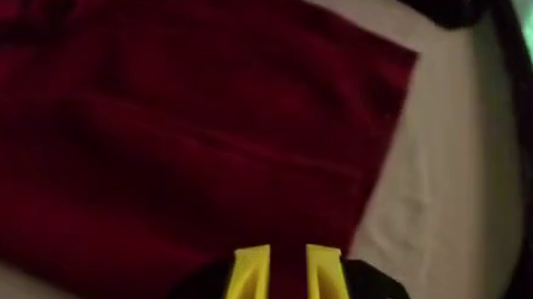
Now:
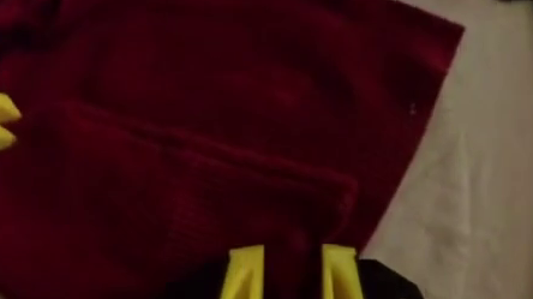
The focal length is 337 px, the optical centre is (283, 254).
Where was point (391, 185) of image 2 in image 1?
[373, 175]
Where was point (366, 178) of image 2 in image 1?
[355, 169]
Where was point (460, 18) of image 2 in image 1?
[416, 46]
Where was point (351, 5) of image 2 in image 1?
[332, 32]
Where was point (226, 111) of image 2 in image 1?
[241, 114]
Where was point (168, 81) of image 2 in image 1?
[184, 85]
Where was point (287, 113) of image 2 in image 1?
[292, 119]
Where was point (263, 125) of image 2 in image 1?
[274, 127]
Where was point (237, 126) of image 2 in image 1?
[252, 127]
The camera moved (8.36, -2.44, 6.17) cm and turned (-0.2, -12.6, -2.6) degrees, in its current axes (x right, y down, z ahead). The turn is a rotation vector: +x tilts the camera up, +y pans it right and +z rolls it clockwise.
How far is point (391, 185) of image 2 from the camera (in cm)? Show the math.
Match in image 1: (373, 175)
Lens distortion: small
Corrected for the turn = (373, 175) rotated by (0.2, 12.6, 2.6) degrees = (463, 173)
Disparity in x = 463 − 391 = 72 px
Pixels from centre = 463 − 283 = 180 px
Depth = (focal length × move right − pixels from centre × move ahead) ÷ disparity = (337 × 8.36 − 180 × 6.17) ÷ 72 = (2817.32 − 1110.6) ÷ 72 = 1706.72 ÷ 72 = 23.7 cm
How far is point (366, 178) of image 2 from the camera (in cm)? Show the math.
Match in image 1: (355, 169)
Lens distortion: small
Corrected for the turn = (355, 169) rotated by (0.2, 12.6, 2.6) degrees = (442, 166)
Disparity in x = 442 − 366 = 76 px
Pixels from centre = 442 − 283 = 159 px
Depth = (focal length × move right − pixels from centre × move ahead) ÷ disparity = (337 × 8.36 − 159 × 6.17) ÷ 76 = (2817.32 − 981.03) ÷ 76 = 1836.29 ÷ 76 = 24.2 cm
